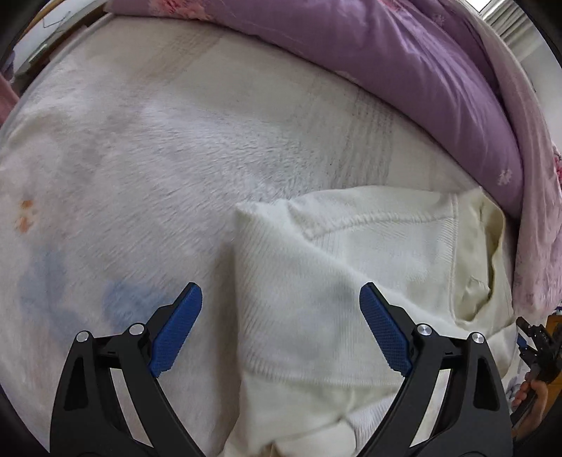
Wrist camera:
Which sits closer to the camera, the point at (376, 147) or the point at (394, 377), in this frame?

That would be the point at (394, 377).

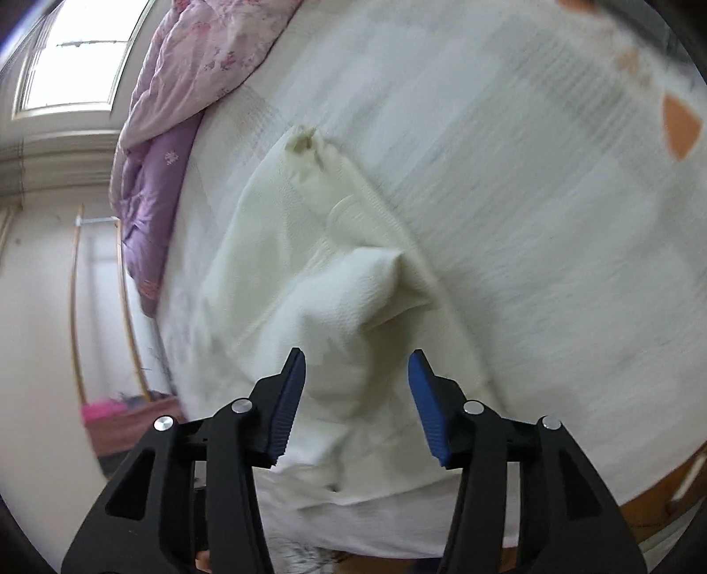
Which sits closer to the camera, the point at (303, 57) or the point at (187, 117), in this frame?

That would be the point at (303, 57).

